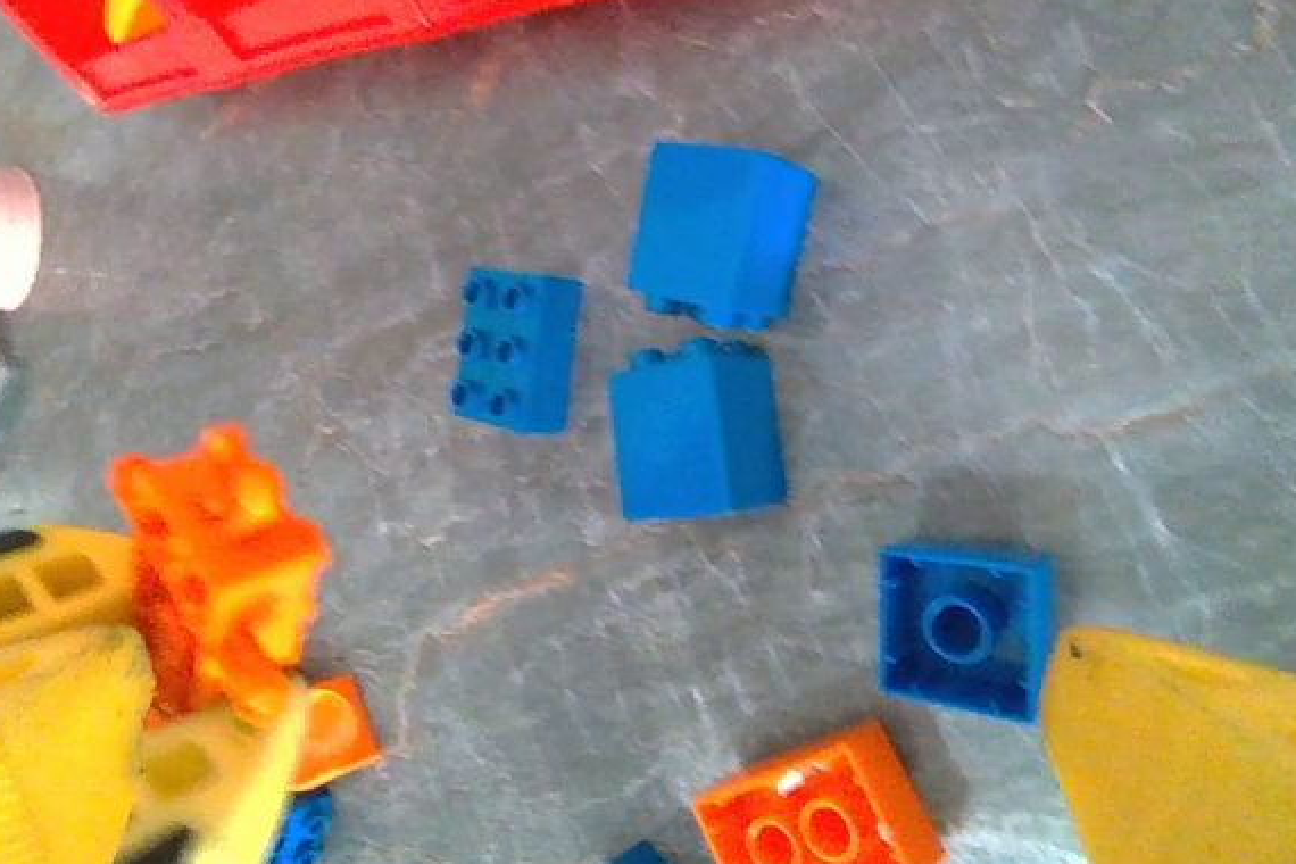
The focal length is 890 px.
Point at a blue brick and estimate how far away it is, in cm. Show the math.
Pixel: (726, 208)
Opposite edges: (699, 321), (739, 149)
Apparent size = sqrt((739 - 699)**2 + (321 - 149)**2) = 177 px
Actual size ~ 4.2 cm
Distance = focal length * actual size / apparent size = 890 * 4.2 / 177 = 21.1 cm
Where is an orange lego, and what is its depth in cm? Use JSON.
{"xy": [230, 569], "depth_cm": 14.9}
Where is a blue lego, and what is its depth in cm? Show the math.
Pixel: (519, 333)
Opposite edges: (505, 429), (525, 273)
Apparent size = sqrt((525 - 505)**2 + (429 - 273)**2) = 157 px
Actual size ~ 4.7 cm
Distance = focal length * actual size / apparent size = 890 * 4.7 / 157 = 26.6 cm
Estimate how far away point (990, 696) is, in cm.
18.2
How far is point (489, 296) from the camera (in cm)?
27.4
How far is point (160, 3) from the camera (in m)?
0.33
